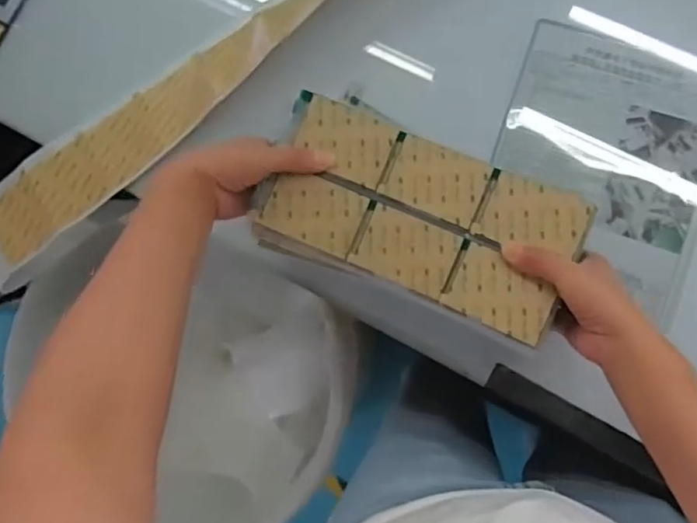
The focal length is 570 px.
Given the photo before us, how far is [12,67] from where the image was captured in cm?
75.7

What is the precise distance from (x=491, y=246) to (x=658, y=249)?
0.191m

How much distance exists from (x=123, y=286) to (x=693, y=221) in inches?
19.96

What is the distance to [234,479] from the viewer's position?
1060 millimetres

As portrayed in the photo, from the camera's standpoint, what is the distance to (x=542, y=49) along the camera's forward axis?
57.4 cm

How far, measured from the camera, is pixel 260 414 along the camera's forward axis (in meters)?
1.082

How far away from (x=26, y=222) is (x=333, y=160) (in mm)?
424

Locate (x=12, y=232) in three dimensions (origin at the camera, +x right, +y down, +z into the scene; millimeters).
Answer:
(-392, -39, 742)

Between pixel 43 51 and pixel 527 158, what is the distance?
24.58 inches

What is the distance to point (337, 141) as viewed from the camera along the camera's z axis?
52.1cm

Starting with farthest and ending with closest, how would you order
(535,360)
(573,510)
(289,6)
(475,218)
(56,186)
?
1. (56,186)
2. (289,6)
3. (535,360)
4. (475,218)
5. (573,510)

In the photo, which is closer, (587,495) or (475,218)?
(475,218)

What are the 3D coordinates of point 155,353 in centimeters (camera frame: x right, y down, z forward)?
(-12.9, 6.1, 42.1)

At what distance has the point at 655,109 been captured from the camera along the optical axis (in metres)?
0.537

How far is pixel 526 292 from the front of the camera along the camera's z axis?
1.528ft

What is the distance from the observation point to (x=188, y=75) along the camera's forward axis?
2.142 feet

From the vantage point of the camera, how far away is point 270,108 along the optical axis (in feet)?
2.068

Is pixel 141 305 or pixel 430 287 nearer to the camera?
pixel 141 305

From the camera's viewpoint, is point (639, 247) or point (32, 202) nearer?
point (639, 247)

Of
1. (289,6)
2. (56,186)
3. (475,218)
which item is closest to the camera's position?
(475,218)

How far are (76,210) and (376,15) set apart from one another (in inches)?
16.32

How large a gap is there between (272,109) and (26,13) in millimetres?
359

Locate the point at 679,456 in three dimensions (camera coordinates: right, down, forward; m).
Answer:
(0.226, 0.132, 0.370)
